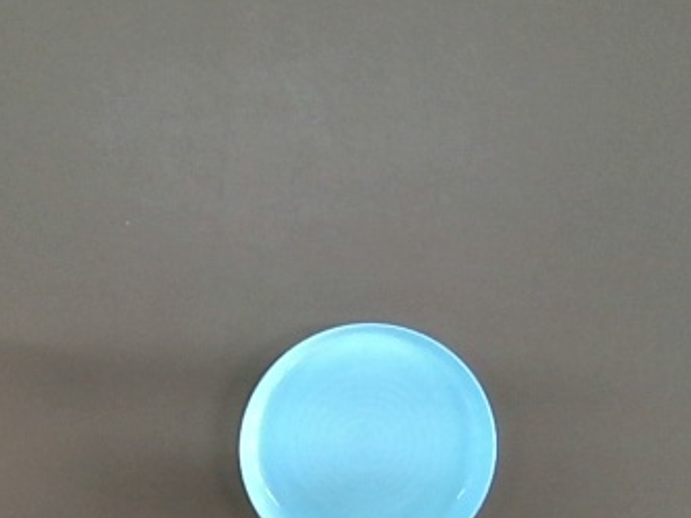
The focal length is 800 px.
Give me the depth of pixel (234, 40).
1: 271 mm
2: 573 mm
2
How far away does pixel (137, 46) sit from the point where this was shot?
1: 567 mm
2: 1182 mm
1
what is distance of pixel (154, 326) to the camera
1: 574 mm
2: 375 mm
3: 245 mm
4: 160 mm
1
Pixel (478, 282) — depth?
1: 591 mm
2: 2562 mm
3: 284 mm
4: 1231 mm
1
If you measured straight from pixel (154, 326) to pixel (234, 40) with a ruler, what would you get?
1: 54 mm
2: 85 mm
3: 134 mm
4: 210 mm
4
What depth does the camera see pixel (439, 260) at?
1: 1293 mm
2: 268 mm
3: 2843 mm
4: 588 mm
4
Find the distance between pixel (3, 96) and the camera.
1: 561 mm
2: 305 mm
1
